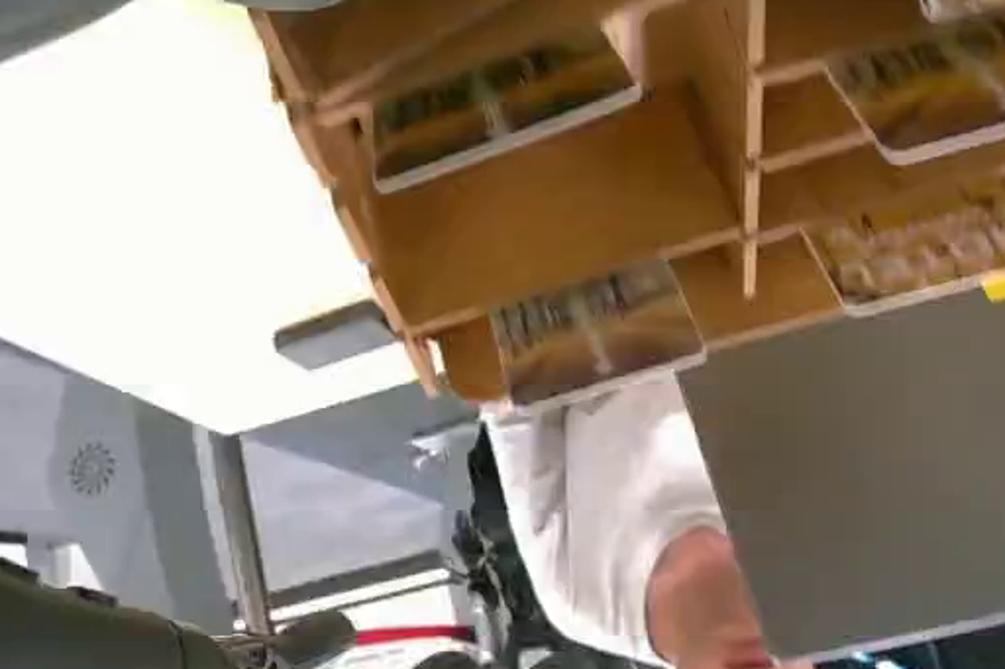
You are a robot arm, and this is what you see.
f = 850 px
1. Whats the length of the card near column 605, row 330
5.4 cm
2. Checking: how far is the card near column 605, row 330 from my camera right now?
24.1 cm
